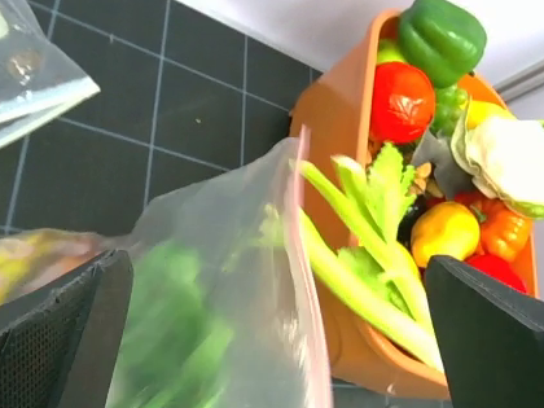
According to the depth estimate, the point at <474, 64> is 50.9 centimetres from the camera.
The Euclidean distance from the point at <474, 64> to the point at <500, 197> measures 14.0 centimetres.
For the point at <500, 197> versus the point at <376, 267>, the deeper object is the point at <500, 197>.
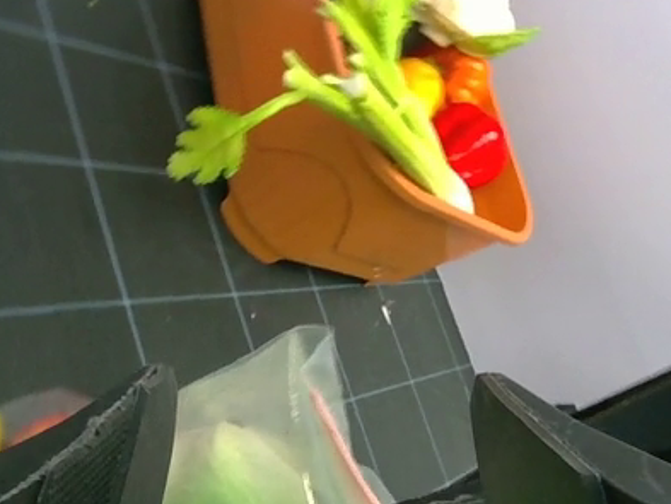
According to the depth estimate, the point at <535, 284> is 78.9 centimetres from the camera.
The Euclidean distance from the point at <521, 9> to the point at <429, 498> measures 71.3 centimetres.
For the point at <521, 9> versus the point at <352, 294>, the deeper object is the point at <521, 9>.
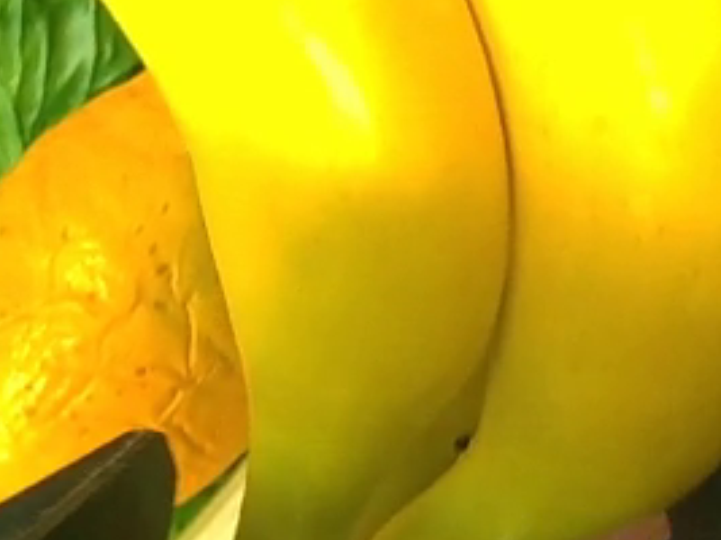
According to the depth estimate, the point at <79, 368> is 16.9 centimetres from the camera.
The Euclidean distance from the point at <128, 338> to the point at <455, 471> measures 6.7 centimetres.
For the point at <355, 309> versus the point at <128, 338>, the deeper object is the point at <128, 338>.
